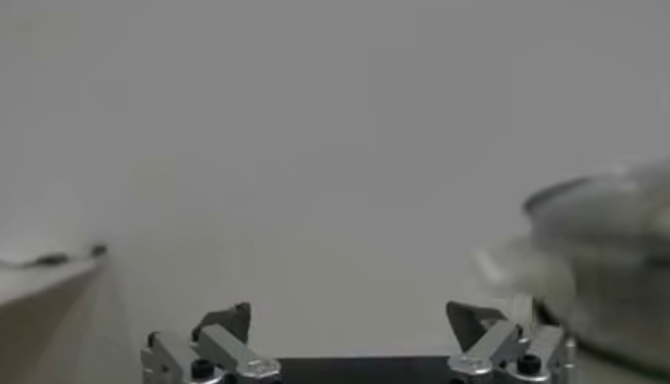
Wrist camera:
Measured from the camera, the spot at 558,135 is 59.9 centimetres away.
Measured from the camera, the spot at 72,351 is 67.6 centimetres away.
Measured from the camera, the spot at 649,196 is 39.7 centimetres away.
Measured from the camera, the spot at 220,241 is 65.0 centimetres away.
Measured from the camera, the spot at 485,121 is 60.6 centimetres away.
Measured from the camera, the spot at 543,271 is 27.9 centimetres away.
